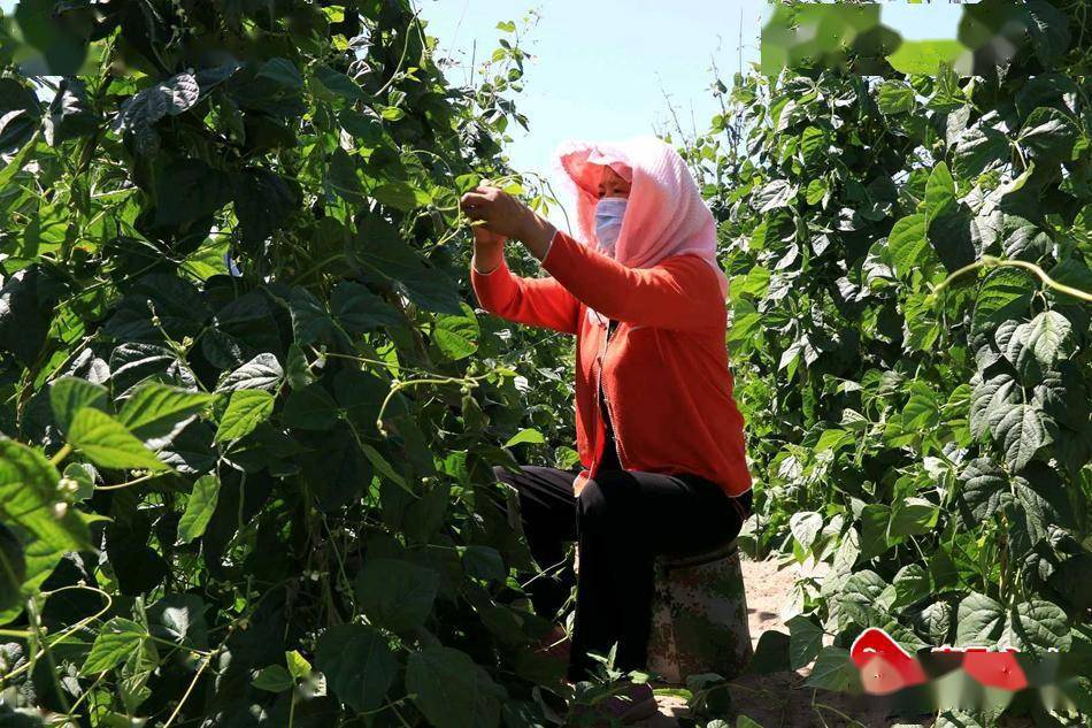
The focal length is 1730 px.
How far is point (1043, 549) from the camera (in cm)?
307.5
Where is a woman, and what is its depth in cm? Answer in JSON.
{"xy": [622, 387], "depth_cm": 373.1}
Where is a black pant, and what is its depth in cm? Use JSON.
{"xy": [616, 546], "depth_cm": 348.4}
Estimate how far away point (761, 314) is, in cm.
472.7
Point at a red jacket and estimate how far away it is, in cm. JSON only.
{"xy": [638, 357], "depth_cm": 372.9}
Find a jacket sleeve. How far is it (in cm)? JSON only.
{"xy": [639, 288], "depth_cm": 351.2}
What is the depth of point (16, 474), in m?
1.868
